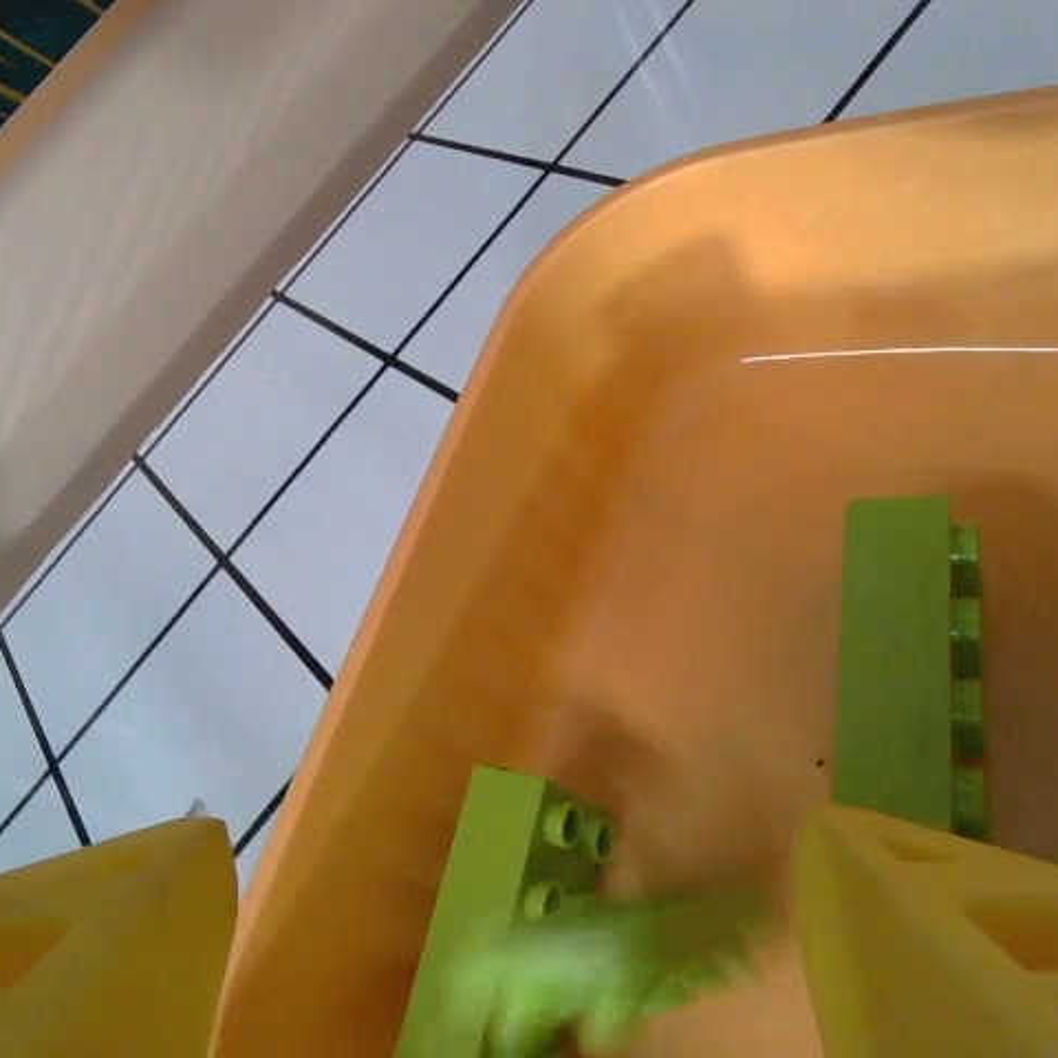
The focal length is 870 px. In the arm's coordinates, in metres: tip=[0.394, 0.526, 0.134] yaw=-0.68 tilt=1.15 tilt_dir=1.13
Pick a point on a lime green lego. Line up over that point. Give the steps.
Lime green lego: at (909, 743)
Where the gripper would land: (774, 996)
Offset right in the picture ≈ 0.038 m
Offset up in the picture ≈ 0.032 m
Picture right, in the arm's axes = (cos(yaw), sin(yaw)) = (cos(-0.68), sin(-0.68)) = (0.778, -0.629)
Picture up, in the arm's axes = (-sin(yaw), cos(yaw)) = (0.629, 0.778)
Move = offset right × picture right + offset up × picture up = 0.038 × (0.778, -0.629) + 0.032 × (0.629, 0.778) = (0.050, 0.001) m
Goal = tip + move = (0.394, 0.526) + (0.050, 0.001) = (0.444, 0.527) m
Length of the move = √(0.050² + 0.001²) = 0.050 m
Lined up before moving (within 0.02 m)? 0.050 ≥ 0.02, so no
